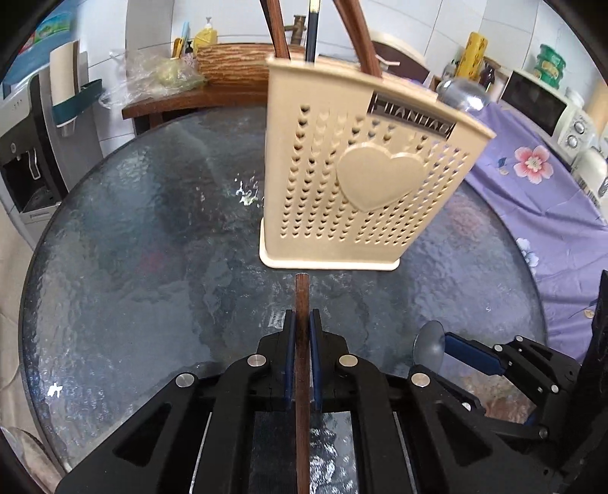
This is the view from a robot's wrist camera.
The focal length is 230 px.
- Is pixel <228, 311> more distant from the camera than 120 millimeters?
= yes
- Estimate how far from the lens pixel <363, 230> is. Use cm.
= 16.8
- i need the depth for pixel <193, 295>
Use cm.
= 17.0
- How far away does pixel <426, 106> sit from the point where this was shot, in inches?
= 3.4
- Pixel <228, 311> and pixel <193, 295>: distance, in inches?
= 1.3
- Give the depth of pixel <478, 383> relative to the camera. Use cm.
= 15.4
